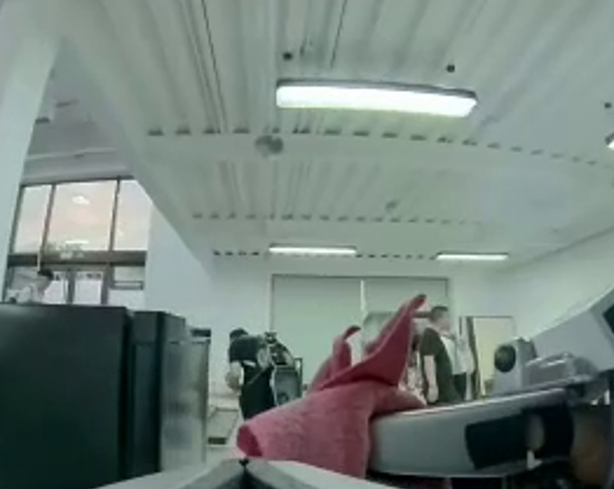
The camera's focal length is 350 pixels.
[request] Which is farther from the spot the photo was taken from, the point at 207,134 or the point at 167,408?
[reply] The point at 207,134
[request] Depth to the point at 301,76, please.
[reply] 229 centimeters
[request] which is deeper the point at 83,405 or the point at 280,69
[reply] The point at 280,69
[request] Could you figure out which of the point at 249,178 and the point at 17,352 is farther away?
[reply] The point at 249,178
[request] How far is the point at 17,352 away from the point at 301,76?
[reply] 239 centimeters
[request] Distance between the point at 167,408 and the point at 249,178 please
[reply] 350 centimeters
